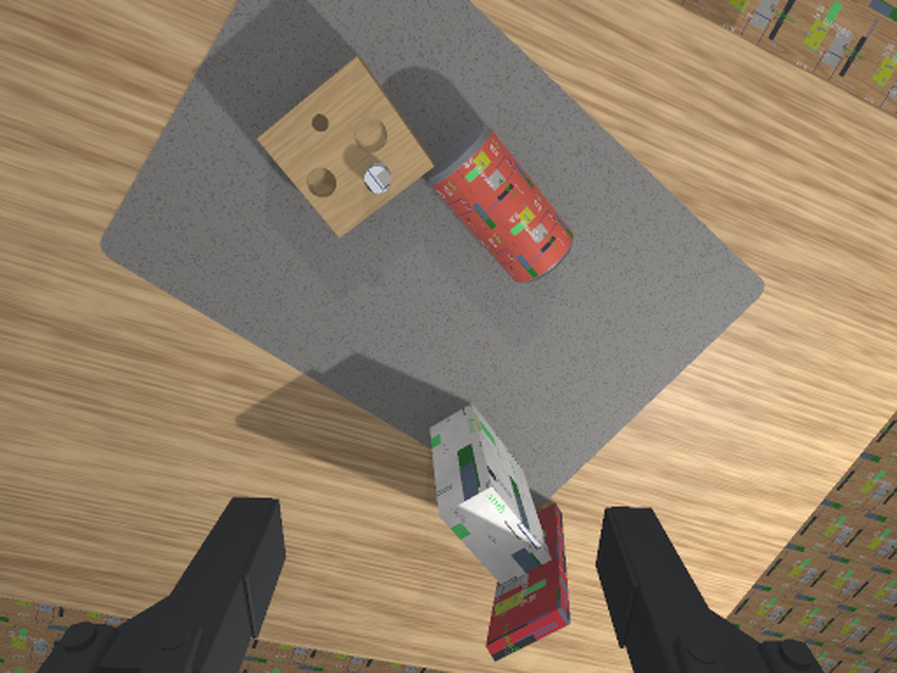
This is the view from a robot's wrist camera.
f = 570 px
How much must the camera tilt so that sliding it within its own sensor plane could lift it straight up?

64°

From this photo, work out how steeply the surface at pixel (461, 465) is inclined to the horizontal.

90°

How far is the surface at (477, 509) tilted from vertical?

90°

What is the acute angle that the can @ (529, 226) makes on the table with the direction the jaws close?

48°

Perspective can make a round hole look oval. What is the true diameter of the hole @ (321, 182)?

2 cm

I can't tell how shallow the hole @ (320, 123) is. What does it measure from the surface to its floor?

1 cm

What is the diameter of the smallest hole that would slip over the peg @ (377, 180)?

2 cm

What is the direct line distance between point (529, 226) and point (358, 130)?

15 cm

